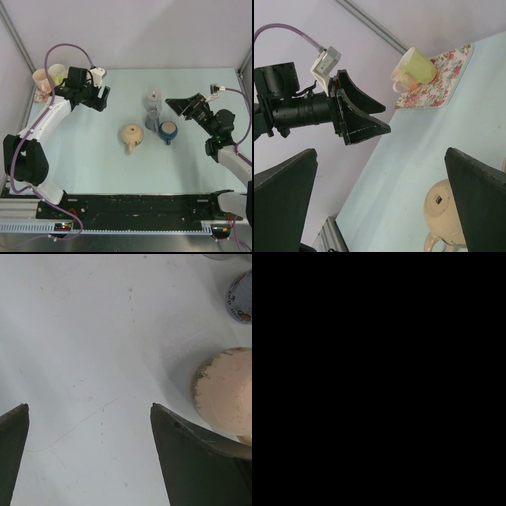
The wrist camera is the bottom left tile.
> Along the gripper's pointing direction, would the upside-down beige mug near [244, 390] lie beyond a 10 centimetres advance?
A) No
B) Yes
A
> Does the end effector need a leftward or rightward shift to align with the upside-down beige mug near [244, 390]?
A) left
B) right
B
